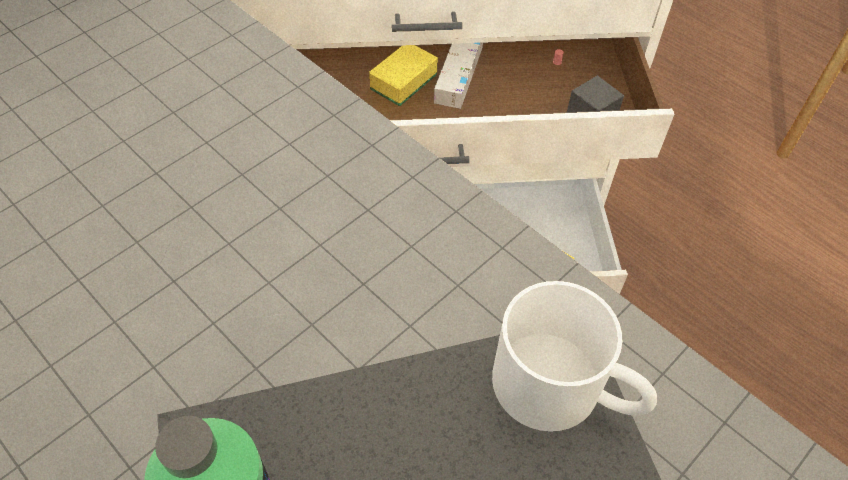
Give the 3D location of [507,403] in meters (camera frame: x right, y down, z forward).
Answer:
(0.062, 0.122, 0.567)

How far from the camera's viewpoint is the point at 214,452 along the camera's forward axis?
412mm

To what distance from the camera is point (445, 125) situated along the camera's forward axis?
1138mm

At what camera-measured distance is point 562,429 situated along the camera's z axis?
1.866 ft

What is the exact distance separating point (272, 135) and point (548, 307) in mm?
330

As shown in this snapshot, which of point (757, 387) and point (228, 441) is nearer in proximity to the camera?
point (228, 441)

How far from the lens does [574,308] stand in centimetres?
57.3

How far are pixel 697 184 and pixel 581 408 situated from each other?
4.208 feet

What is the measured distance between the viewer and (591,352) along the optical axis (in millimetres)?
591

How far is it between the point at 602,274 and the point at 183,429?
1103 mm

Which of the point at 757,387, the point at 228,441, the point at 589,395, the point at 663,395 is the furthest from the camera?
the point at 757,387

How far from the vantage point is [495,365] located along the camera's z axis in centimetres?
57.2

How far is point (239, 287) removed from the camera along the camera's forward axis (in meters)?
0.64

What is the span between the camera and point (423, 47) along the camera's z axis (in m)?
1.38

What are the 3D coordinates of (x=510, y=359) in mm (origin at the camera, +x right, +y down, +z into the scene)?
(59, 82, 523)

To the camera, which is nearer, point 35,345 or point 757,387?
point 35,345

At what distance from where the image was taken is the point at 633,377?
0.52m

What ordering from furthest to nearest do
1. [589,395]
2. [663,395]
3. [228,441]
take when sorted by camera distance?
1. [663,395]
2. [589,395]
3. [228,441]

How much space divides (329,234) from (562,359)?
0.750ft

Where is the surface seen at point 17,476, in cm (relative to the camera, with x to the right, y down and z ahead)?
(-28.9, 16.8, 54.2)

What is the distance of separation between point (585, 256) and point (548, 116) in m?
0.48

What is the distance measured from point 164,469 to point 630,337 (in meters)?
0.37
